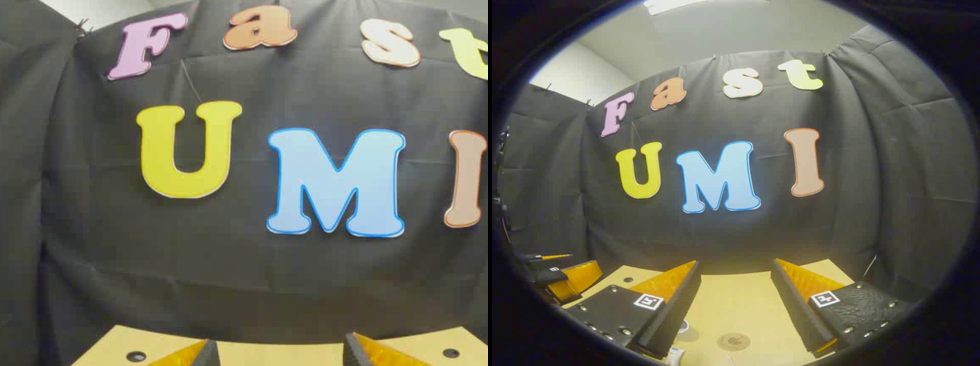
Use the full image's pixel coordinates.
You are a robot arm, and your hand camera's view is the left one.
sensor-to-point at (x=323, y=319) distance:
67.4 centimetres
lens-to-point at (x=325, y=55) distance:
78.1 centimetres
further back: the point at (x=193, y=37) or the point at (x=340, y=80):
the point at (x=193, y=37)
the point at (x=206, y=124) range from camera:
82.3 centimetres
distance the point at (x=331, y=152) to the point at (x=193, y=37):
72.9 centimetres
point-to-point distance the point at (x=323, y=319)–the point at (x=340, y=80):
85.0 centimetres
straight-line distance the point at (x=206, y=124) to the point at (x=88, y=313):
88.4 centimetres
